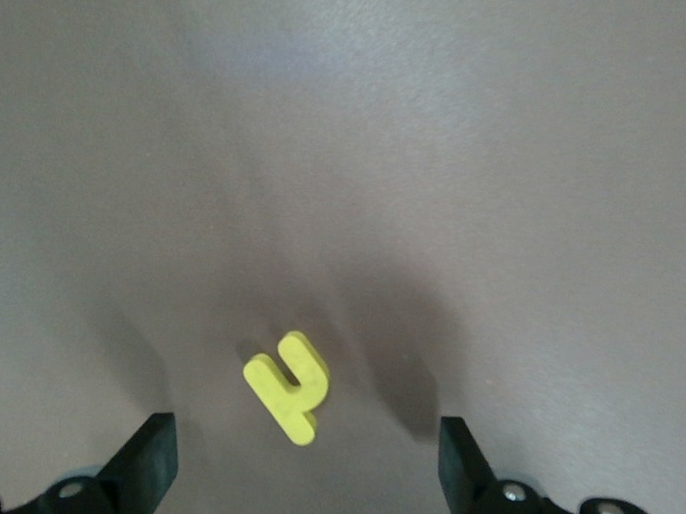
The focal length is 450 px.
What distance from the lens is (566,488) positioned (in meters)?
0.15

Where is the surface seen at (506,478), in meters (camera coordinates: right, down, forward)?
(0.057, 0.077, 0.154)

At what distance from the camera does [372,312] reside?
0.496 feet

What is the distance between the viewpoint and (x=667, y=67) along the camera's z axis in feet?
0.46

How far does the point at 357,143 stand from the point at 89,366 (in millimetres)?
122

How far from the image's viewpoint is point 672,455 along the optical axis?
150 mm

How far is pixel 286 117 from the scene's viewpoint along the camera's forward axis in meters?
0.15

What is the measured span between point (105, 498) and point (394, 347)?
0.09 meters

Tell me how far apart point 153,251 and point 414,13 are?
115mm

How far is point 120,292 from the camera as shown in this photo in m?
0.15

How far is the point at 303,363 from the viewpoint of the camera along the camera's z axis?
0.15 metres

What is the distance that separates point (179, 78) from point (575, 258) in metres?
0.14

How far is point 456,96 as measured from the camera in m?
0.14

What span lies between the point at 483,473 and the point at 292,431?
6.4 centimetres

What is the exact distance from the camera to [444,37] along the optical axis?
14.1 centimetres

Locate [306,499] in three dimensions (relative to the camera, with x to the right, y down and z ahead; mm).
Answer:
(-13, 87, 159)

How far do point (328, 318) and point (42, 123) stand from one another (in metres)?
0.12

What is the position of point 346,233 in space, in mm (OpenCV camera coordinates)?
(1, -8, 149)
